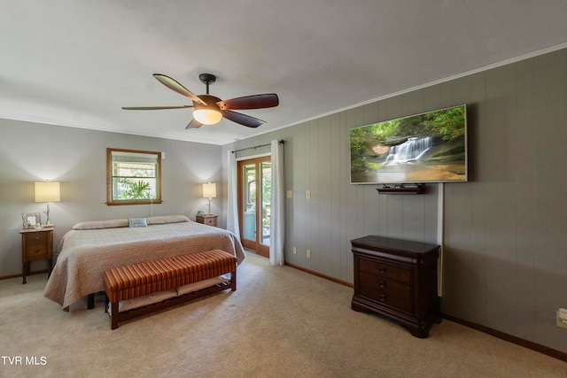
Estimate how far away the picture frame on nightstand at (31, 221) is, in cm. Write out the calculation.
Endpoints: (22, 220), (41, 220)
Actual size ≈ 29.8 cm
Size in pixels = 41 − 22 = 19 px
Focal length ≈ 250 px
Distance = focal length × actual size / size in pixels = 250 × 29.8 / 19 = 392.1 cm
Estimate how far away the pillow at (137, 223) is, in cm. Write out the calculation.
Endpoints: (128, 223), (147, 222)
Actual size ≈ 34.7 cm
Size in pixels = √((147 − 128)² + (223 − 222)²) = 19 px
Distance = focal length × actual size / size in pixels = 250 × 34.7 / 19 = 456.6 cm
